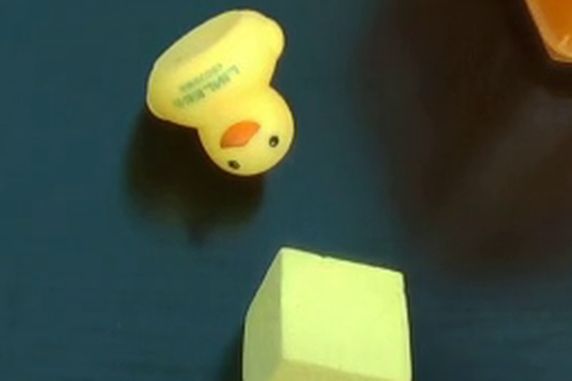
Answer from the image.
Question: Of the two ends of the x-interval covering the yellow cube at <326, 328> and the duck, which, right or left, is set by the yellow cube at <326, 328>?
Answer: Right

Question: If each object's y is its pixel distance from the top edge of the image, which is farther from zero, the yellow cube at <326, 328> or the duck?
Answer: The yellow cube

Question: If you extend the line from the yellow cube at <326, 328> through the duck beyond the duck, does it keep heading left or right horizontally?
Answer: Left

